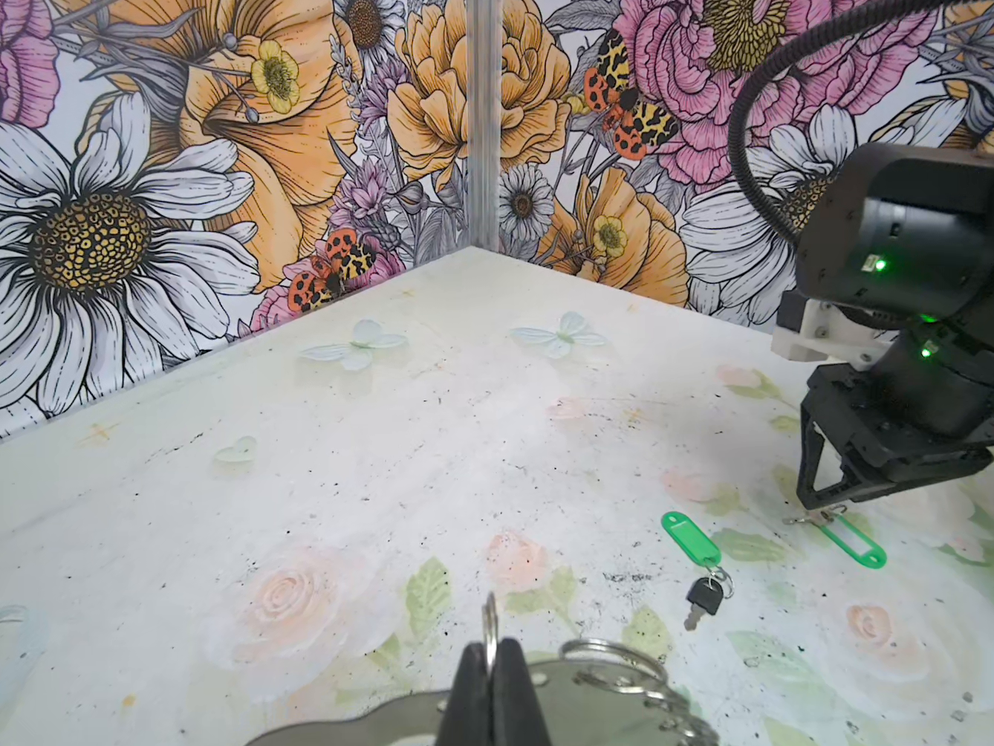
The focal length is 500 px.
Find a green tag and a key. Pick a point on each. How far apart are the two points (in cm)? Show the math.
Green tag: at (697, 545), depth ≈ 35.7 cm
Key: at (706, 594), depth ≈ 32.4 cm
Gap across the image ≈ 2.2 cm
Depth gap = 35.7 - 32.4 = 3.3 cm
Straight-line distance = √(gap across the image² + depth gap²) = √(2.2² + 3.3²) = 4.0 cm
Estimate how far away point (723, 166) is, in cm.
65.3
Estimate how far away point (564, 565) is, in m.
0.345
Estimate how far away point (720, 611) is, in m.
0.318
